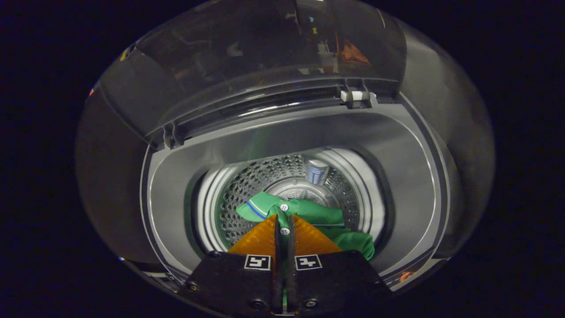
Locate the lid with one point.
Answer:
(265, 57)

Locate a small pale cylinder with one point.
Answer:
(318, 171)

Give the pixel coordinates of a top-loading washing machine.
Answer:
[415, 176]

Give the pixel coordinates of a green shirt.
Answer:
[309, 212]

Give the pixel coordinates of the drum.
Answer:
[247, 185]

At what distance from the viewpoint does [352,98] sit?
0.12m
